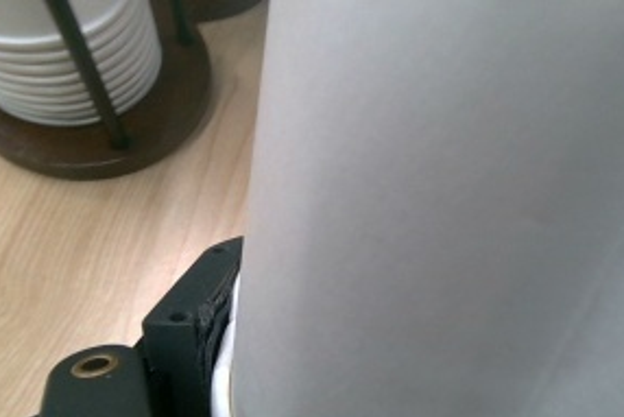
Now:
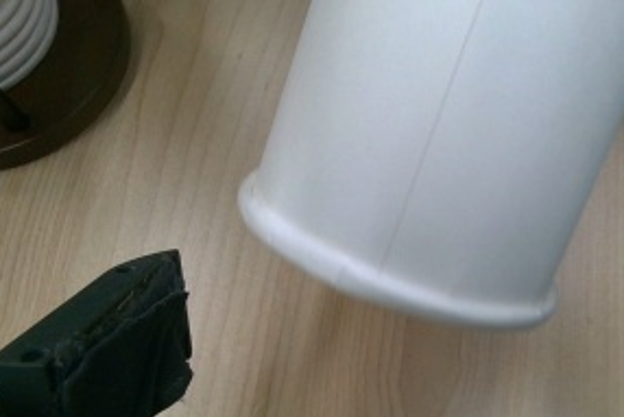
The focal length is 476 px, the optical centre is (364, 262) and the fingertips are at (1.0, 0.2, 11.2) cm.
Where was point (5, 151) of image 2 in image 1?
[105, 165]
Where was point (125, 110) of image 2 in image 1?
[201, 142]
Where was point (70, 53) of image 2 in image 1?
[166, 94]
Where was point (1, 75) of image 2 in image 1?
[117, 103]
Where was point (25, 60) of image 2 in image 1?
[134, 95]
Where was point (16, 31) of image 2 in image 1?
[133, 73]
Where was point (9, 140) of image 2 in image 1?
[111, 156]
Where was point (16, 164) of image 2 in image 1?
[110, 176]
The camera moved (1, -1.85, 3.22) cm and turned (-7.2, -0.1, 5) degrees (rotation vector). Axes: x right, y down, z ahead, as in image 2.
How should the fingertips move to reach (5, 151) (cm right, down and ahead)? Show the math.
In image 1: (105, 165)
Lens distortion: small
With the camera's turn undone = (105, 165) rotated by (7.2, 0.1, -5) degrees = (88, 125)
Shift in x = 88 - 5 = 83 px
Pixels from centre = 88 - 364 = -276 px
Depth = (focal length * move right - pixels from centre * move ahead) / shift = (476 * 1 - (-276) * 3.22) / 83 = (476 - (-888.72)) / 83 = 1364.72 / 83 = 16.4 cm
Right of the camera ≈ -12.5 cm
Down from the camera ≈ -3.9 cm
Offset = (right, down, depth) - fingertips = (-12.5, -3.9, 16.4) - (1.0, 0.2, 11.2) = (-13.5, -4.1, 5.2) cm
Between the fingers? no
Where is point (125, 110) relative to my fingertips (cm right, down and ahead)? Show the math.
In image 1: (201, 142)
Lens distortion: small
With the camera's turn undone = (201, 142) rotated by (7.2, 0.1, -5) degrees = (183, 92)
Shift in x = 183 - 125 = 58 px
Pixels from centre = 183 - 364 = -181 px
Depth = (focal length * move right - pixels from centre * move ahead) / shift = (476 * 1 - (-181) * 3.22) / 58 = (476 - (-582.82)) / 58 = 1058.82 / 58 = 18.3 cm
Right of the camera = (x - centre x) * depth / focal length = (125 - 364) * 18.3 / 476 = -9.2 cm
Down from the camera = (y - centre y) * depth / focal length = (110 - 262) * 18.3 / 476 = -5.8 cm
Offset = (right, down, depth) - fingertips = (-9.2, -5.8, 18.3) - (1.0, 0.2, 11.2) = (-10.2, -6.0, 7.1) cm
Between the fingers? no
